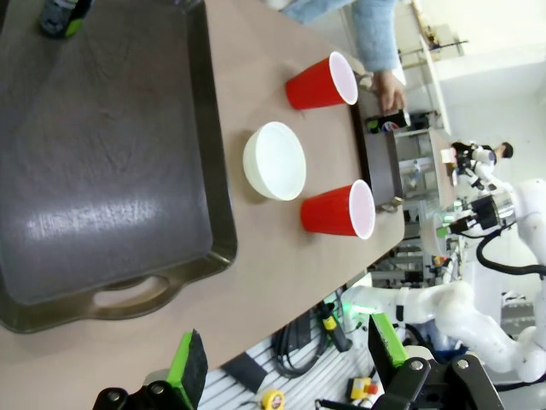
> how far past the surface at (300, 303) is the surface at (448, 266), depth-wise
(Unit: inches) Answer in JSON.
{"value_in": 76.6}
> Tell which is farther away: the surface at (318, 389) or the surface at (90, 357). Answer in JSON.
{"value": "surface at (318, 389)"}
> Is the surface at (136, 147) less than 27 inches away from where the picture was taken? Answer in JSON.
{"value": true}
> For this image, is the camera closer to the surface at (433, 148) or not, when compared with the surface at (59, 225)? Answer in JSON.
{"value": false}
